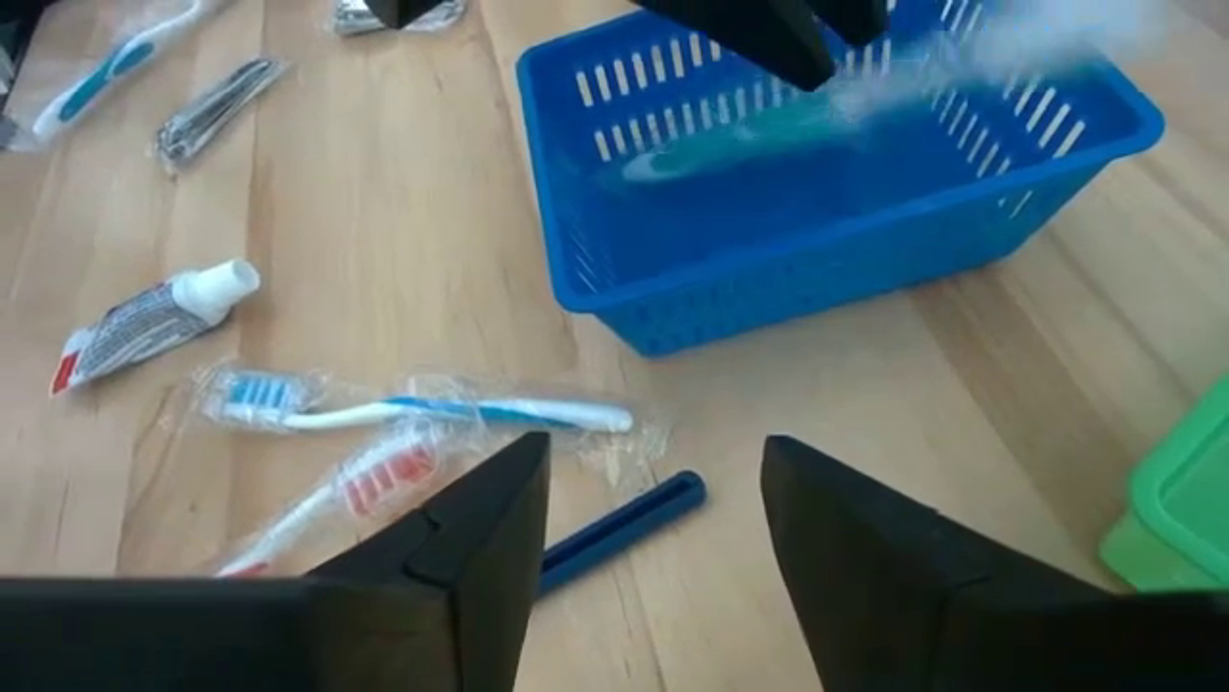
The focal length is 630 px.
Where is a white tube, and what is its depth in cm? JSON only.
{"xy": [156, 321], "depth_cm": 25.9}
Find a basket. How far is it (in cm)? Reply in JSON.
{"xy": [661, 164], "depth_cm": 24.7}
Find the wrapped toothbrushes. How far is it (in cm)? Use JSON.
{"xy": [425, 408], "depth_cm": 22.1}
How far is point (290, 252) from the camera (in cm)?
28.2
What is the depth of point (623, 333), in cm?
18.2
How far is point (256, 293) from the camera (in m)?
0.28
